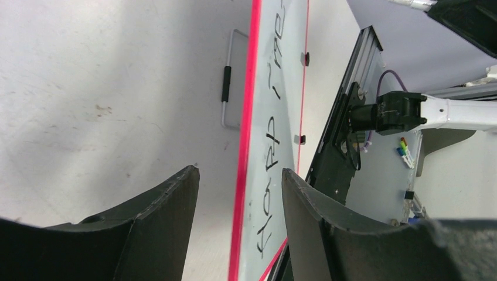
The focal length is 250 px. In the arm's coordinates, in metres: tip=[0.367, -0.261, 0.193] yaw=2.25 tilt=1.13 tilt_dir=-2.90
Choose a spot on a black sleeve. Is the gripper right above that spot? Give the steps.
Black sleeve: at (227, 86)
Where the gripper would land: (134, 166)
Error right in the picture ≈ 0.124 m
Error up in the picture ≈ 0.116 m
Picture right, in the arm's axes = (cos(yaw), sin(yaw)) = (cos(2.25), sin(2.25)) = (-0.628, 0.778)
Picture up, in the arm's axes = (-sin(yaw), cos(yaw)) = (-0.778, -0.628)
Move = error right × picture right + error up × picture up = 0.124 × (-0.628, 0.778) + 0.116 × (-0.778, -0.628) = (-0.168, 0.024) m
New position = tip + move = (0.367, -0.261) + (-0.168, 0.024) = (0.199, -0.237) m
Distance to move = √((-0.168)² + 0.024²) = 0.170 m
Lined up (within 0.02 m)? 0.170 ≥ 0.02, so no
